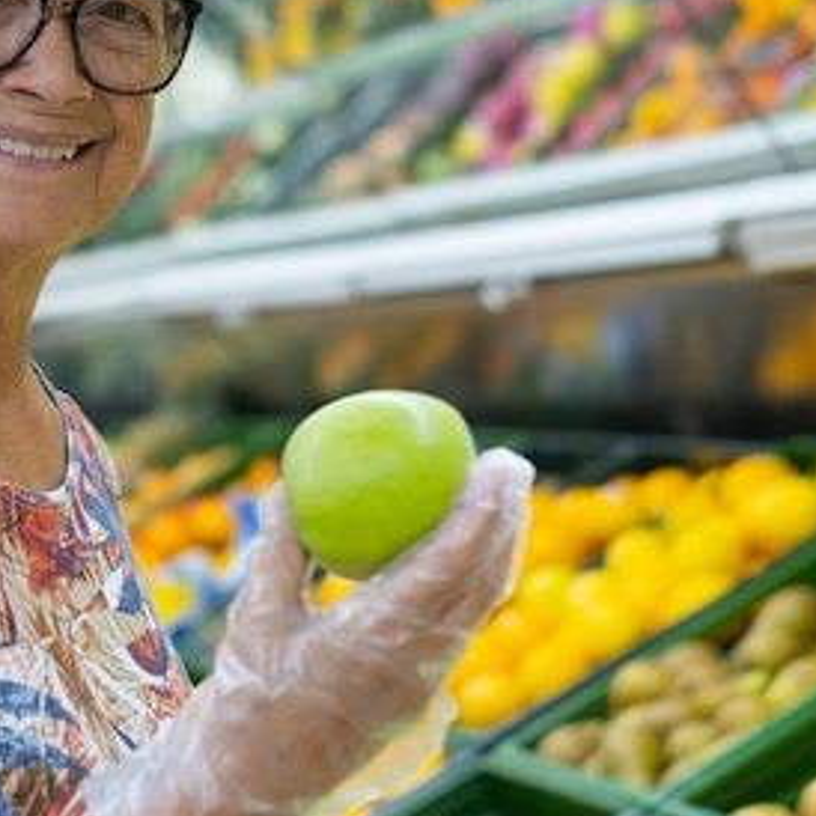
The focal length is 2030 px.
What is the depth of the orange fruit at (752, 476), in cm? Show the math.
Edge pixels: (720, 498), (789, 461)
Real size ≈ 12.2 cm
Size in pixels = sqrt((789 - 720)^2 + (498 - 461)^2) = 78 px
Depth = focal length * real size / size in pixels = 2030 * 12.2 / 78 = 317.5 cm
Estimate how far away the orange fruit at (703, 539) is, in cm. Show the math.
Edge pixels: (670, 543), (744, 543)
Real size ≈ 11.4 cm
Size in pixels = 744 - 670 = 74 px
Depth = focal length * real size / size in pixels = 2030 * 11.4 / 74 = 312.7 cm
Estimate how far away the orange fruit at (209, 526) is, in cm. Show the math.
Edge pixels: (215, 495), (215, 550)
Real size ≈ 11.6 cm
Size in pixels = 550 - 495 = 55 px
Depth = focal length * real size / size in pixels = 2030 * 11.6 / 55 = 428.1 cm
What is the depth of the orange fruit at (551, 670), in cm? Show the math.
Edge pixels: (519, 686), (583, 647)
Real size ≈ 11.2 cm
Size in pixels = sqrt((583 - 519)^2 + (686 - 647)^2) = 75 px
Depth = focal length * real size / size in pixels = 2030 * 11.2 / 75 = 303.1 cm
